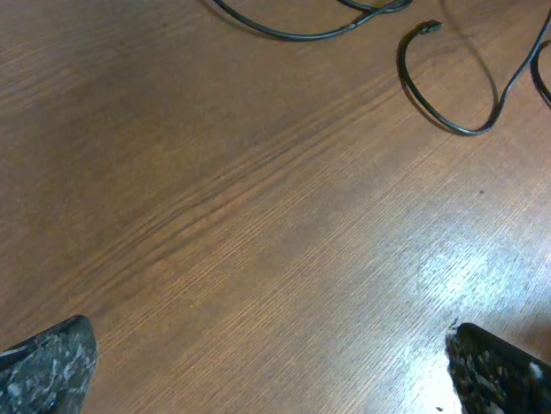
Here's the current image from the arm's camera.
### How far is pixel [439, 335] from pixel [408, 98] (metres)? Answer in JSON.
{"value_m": 0.241}

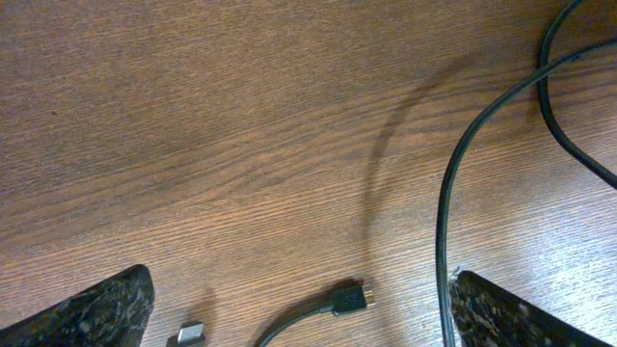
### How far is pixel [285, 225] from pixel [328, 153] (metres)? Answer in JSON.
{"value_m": 0.053}

